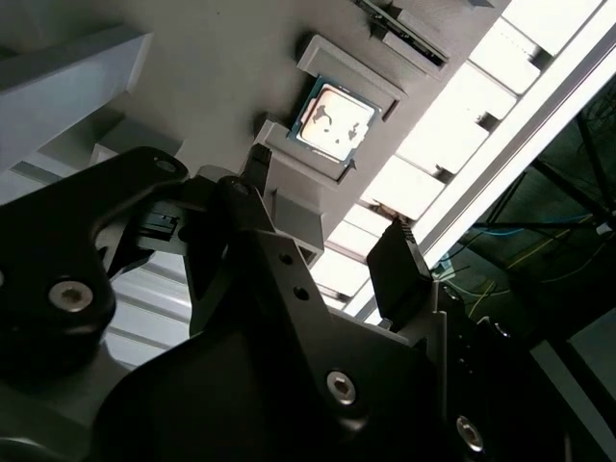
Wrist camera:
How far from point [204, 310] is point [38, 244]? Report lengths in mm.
46 millimetres.

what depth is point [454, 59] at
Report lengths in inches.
7.7 inches.

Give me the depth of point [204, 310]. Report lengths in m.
0.103 metres.

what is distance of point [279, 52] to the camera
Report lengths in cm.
19.2 centimetres.

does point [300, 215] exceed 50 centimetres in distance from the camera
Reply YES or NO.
NO.

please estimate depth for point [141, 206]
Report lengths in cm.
9.2 centimetres.

